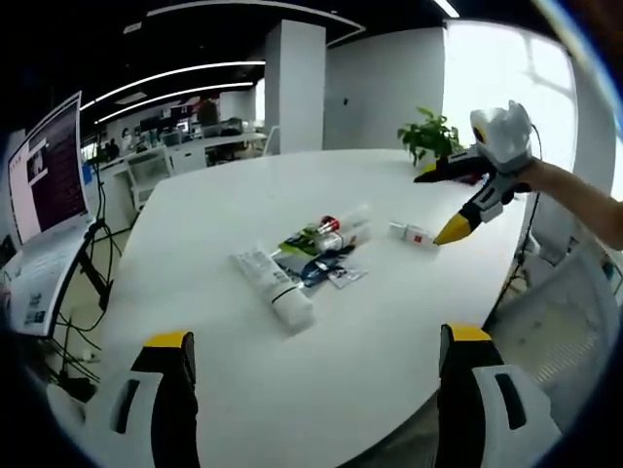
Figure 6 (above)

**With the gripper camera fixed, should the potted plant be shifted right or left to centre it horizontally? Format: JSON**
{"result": "left"}

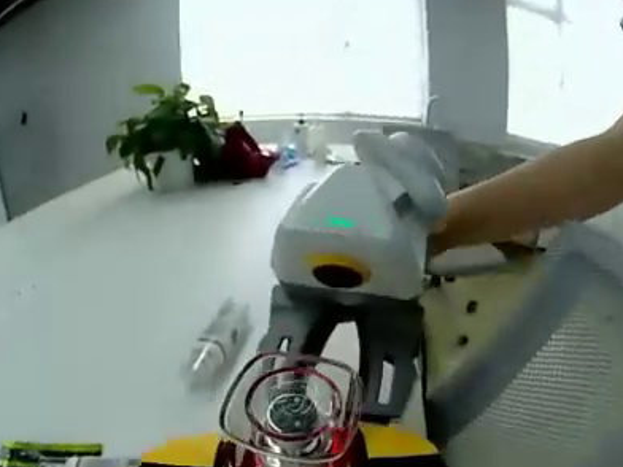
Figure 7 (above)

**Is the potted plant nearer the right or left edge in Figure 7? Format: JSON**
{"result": "left"}

